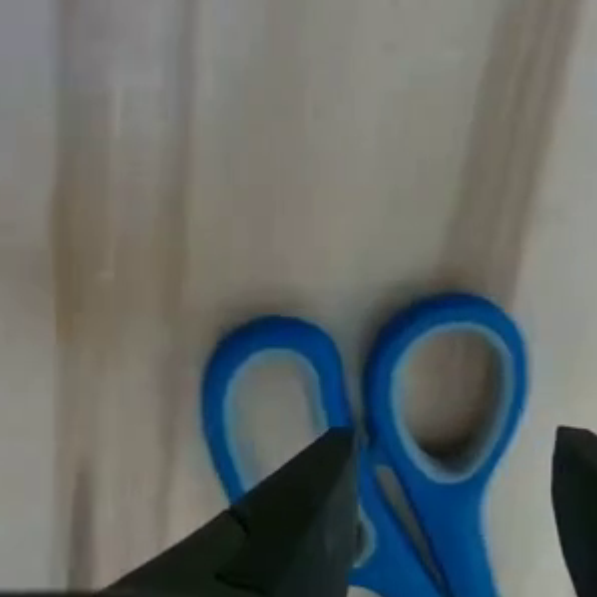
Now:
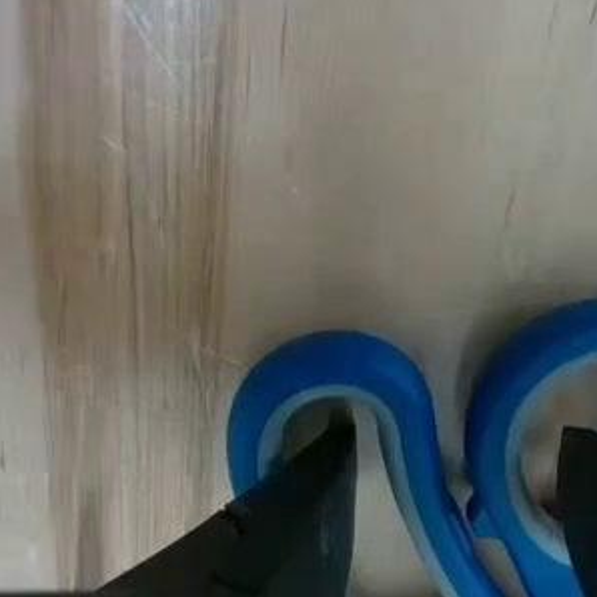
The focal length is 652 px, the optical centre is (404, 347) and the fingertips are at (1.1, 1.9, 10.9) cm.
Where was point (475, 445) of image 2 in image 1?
[375, 391]
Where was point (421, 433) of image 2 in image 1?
[335, 386]
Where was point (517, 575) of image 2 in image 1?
[404, 495]
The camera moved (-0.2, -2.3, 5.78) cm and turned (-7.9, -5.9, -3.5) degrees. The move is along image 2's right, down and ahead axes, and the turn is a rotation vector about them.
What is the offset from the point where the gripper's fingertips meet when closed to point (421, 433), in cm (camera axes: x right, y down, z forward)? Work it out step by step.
In image 1: (335, 386)
Lens distortion: small
Without the rotation = (335, 386) rotated by (7.9, 5.9, 3.5) degrees = (403, 294)
Disparity in y = 294 - 433 = -139 px
Pixels from centre = 294 - 347 = -53 px
Depth = (focal length · move down - pixels from centre · move ahead) / disparity = (652 · (-2.3) - (-53) · 5.78) / (-139) = (-1499.6 - (-306.34)) / (-139) = -1193.26 / (-139) = 8.6 cm
Right of the camera = (x - centre x) · depth / focal length = (421 - 404) · 8.6 / 652 = 0.2 cm
Down from the camera = (y - centre y) · depth / focal length = (433 - 347) · 8.6 / 652 = 1.1 cm
From the fingertips = (right, down, depth) - fingertips = (0.2, 1.1, 8.6) - (1.1, 1.9, 10.9) = (-0.9, -0.8, -2.3) cm
If I closed now, would that point be between the fingertips? maybe
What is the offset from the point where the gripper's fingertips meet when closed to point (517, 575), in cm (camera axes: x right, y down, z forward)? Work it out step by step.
In image 1: (404, 495)
Lens distortion: small
Without the rotation = (404, 495) rotated by (7.9, 5.9, 3.5) degrees = (465, 405)
Disparity in y = 405 - 575 = -170 px
Pixels from centre = 405 - 347 = 58 px
Depth = (focal length · move down - pixels from centre · move ahead) / disparity = (652 · (-2.3) - 58 · 5.78) / (-170) = (-1499.6 - 335.24) / (-170) = -1834.84 / (-170) = 10.8 cm
Right of the camera = (x - centre x) · depth / focal length = (517 - 404) · 10.8 / 652 = 1.9 cm
Down from the camera = (y - centre y) · depth / focal length = (575 - 347) · 10.8 / 652 = 3.8 cm
From the fingertips = (right, down, depth) - fingertips = (1.9, 3.8, 10.8) - (1.1, 1.9, 10.9) = (0.8, 1.9, -0.1) cm
If I closed now, would that point be between the fingertips? maybe
